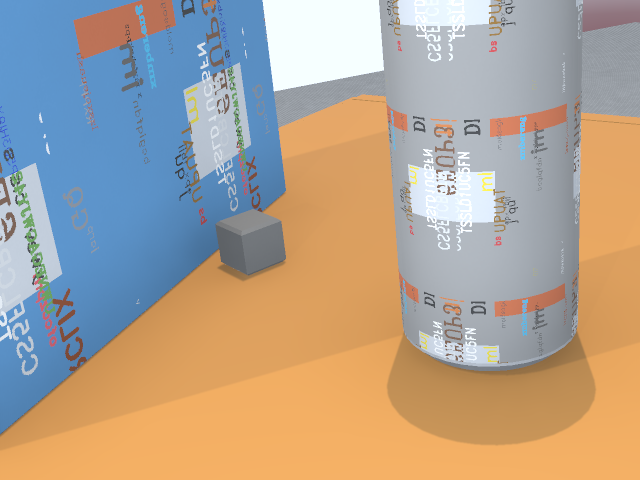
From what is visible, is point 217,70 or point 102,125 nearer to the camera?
point 102,125

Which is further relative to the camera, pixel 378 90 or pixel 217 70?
pixel 378 90

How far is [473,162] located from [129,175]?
0.127 metres

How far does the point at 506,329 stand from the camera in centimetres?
24.0

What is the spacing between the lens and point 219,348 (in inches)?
10.97

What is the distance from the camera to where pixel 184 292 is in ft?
1.051

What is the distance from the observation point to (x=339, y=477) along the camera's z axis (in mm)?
213

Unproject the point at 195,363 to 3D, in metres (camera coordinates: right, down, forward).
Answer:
(-0.039, 0.039, 0.271)

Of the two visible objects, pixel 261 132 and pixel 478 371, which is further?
pixel 261 132

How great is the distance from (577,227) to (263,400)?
0.102 meters

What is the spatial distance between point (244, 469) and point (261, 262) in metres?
0.120

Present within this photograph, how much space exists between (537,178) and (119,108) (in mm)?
140

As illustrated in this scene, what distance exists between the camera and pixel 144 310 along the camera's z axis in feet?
1.008

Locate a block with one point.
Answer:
(250,241)

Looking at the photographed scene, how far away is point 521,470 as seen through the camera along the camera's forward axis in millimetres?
209

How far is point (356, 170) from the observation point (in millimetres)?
431

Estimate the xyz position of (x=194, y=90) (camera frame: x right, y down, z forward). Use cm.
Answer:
(-4.8, -5.7, 33.0)

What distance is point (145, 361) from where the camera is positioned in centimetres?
27.6
